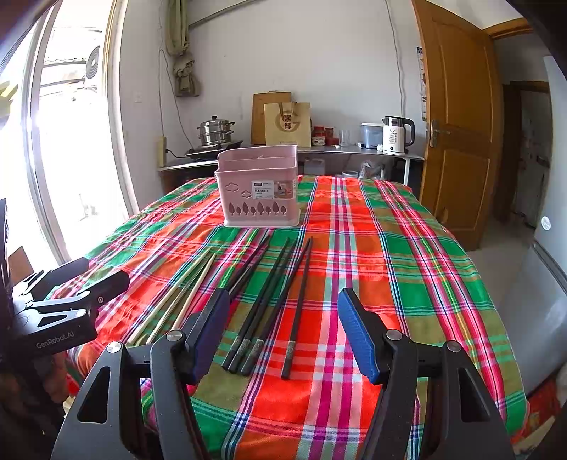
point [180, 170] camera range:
61.0 in
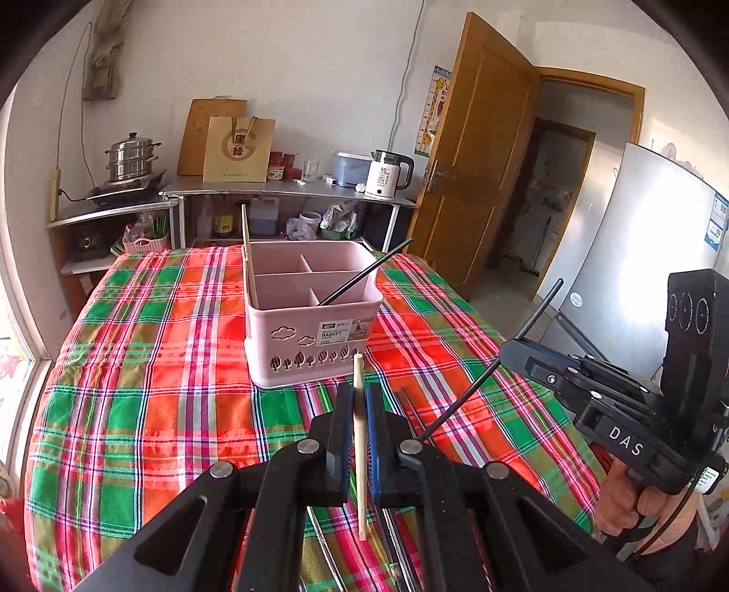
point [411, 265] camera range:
27.0 in
